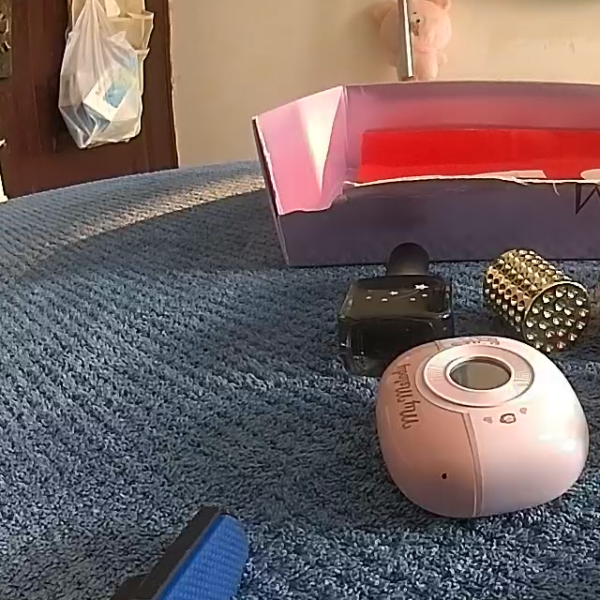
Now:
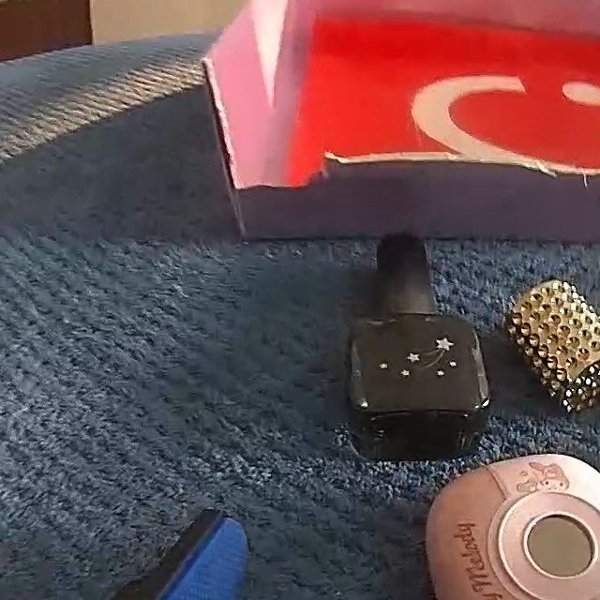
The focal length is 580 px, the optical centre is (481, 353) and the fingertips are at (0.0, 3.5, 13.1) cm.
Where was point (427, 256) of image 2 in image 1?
[432, 263]
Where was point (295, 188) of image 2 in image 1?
[323, 211]
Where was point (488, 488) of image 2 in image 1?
[429, 349]
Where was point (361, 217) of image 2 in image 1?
[379, 236]
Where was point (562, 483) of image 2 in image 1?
[494, 344]
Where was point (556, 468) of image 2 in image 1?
[494, 340]
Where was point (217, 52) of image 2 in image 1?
[265, 119]
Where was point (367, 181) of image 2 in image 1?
[377, 202]
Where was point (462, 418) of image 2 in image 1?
[427, 326]
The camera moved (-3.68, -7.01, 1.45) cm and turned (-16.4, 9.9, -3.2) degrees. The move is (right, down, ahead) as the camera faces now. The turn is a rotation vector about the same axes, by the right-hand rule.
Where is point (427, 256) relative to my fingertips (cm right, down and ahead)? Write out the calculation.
Match in image 1: (432, 263)
Lens distortion: small
With the camera's turn undone = (432, 263) rotated by (16.4, -9.9, 3.2) degrees = (329, 67)
Parallax in y = 67 - 256 = -189 px
Pixels from centre = 67 - 353 = -286 px
Depth = (focal length * move down - pixels from centre * move ahead) / parallax = (580 * (-7.01) - (-286) * 1.45) / (-189) = (-4065.8 - (-414.7)) / (-189) = -3651.1 / (-189) = 19.3 cm
Right of the camera = (x - centre x) * depth / focal length = (427 - 481) * 19.3 / 580 = -1.8 cm
Down from the camera = (y - centre y) * depth / focal length = (256 - 353) * 19.3 / 580 = -3.2 cm
From the fingertips = (right, down, depth) - fingertips = (-1.8, -3.2, 19.3) - (0.0, 3.5, 13.1) = (-1.8, -6.7, 6.2) cm
Between the fingers? no
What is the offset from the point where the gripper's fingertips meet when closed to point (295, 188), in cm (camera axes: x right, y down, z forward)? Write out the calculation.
Match in image 1: (323, 211)
Lens distortion: large, but it mostly cancels out here
With the camera's turn undone = (323, 211) rotated by (16.4, -9.9, 3.2) degrees = (194, -17)
Parallax in y = -17 - 188 = -205 px
Pixels from centre = -17 - 353 = -370 px
Depth = (focal length * move down - pixels from centre * move ahead) / parallax = (580 * (-7.01) - (-370) * 1.45) / (-205) = (-4065.8 - (-536.5)) / (-205) = -3529.3 / (-205) = 17.2 cm
Right of the camera: about -5.9 cm
Down from the camera: about -5.2 cm
From the fingertips = (right, down, depth) - fingertips = (-5.9, -5.2, 17.2) - (0.0, 3.5, 13.1) = (-5.9, -8.7, 4.1) cm
Between the fingers? no
